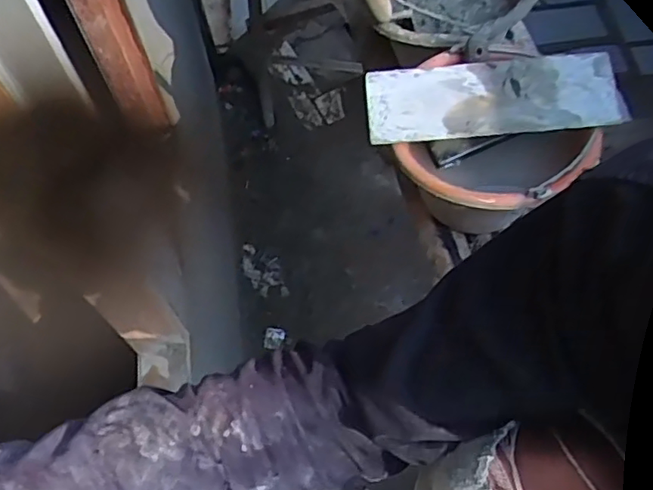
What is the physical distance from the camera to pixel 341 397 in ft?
1.160

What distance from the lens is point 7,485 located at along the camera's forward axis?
25.5 centimetres

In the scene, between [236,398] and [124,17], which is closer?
[236,398]

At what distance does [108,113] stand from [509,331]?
1.457m

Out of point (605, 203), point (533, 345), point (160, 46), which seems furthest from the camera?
point (160, 46)

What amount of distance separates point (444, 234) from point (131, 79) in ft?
3.218

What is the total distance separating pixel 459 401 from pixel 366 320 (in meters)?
2.286

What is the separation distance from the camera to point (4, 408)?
246.5 cm

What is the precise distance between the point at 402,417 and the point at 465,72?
1.753ft

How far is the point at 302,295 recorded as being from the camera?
252.6 centimetres

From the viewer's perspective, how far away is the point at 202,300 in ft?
8.063

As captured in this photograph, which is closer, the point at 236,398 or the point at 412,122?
the point at 236,398

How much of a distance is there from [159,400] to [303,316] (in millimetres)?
2270

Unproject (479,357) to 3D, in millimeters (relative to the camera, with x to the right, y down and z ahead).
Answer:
(80, 59, 316)

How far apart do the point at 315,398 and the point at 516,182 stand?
560mm

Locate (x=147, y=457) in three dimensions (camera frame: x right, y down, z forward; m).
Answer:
(-0.089, 0.105, 0.298)

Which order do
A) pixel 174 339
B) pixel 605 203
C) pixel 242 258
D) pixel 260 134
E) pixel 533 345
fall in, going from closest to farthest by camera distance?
pixel 605 203 < pixel 533 345 < pixel 174 339 < pixel 242 258 < pixel 260 134

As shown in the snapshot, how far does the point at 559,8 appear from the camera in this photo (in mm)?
2532

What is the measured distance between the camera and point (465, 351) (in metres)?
0.316

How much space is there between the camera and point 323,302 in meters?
2.550

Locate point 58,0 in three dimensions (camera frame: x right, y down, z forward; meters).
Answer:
(-0.557, -0.508, 1.252)

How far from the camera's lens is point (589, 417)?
1.013 feet

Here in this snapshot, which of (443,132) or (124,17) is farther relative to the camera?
(124,17)
